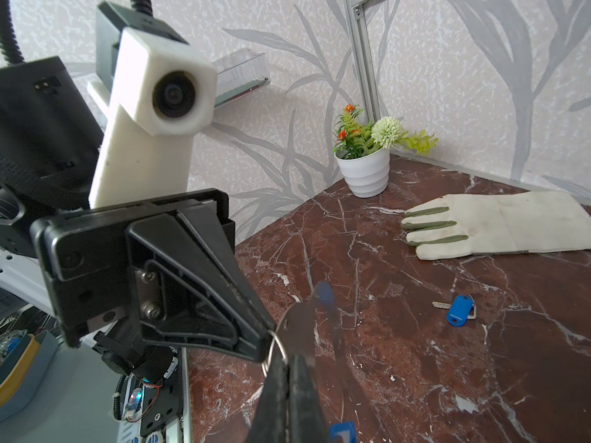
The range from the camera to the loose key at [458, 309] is 37cm.
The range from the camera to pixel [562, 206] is 43cm.
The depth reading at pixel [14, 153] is 14cm.
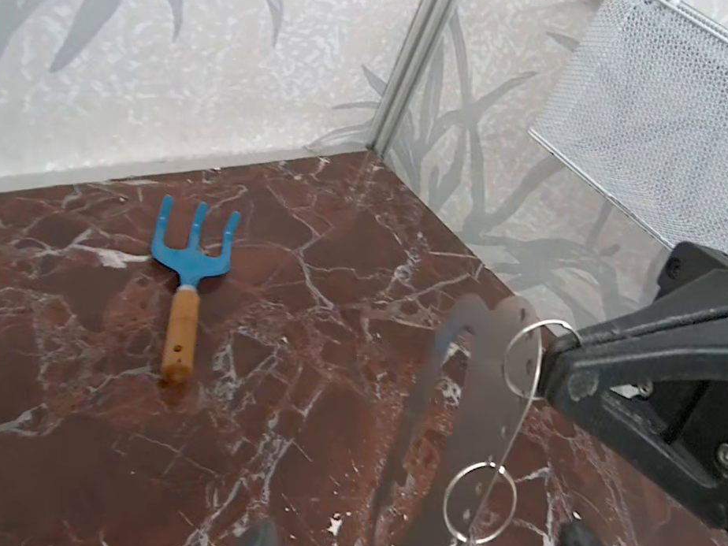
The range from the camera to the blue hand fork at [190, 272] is 52cm.
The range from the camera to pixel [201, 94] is 63cm.
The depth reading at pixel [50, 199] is 53cm.
